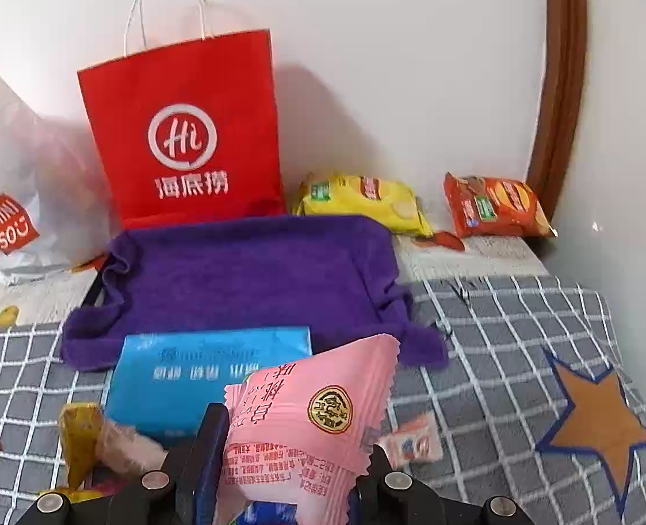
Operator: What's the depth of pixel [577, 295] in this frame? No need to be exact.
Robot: About 0.41m.
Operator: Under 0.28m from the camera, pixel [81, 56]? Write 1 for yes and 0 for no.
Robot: 0
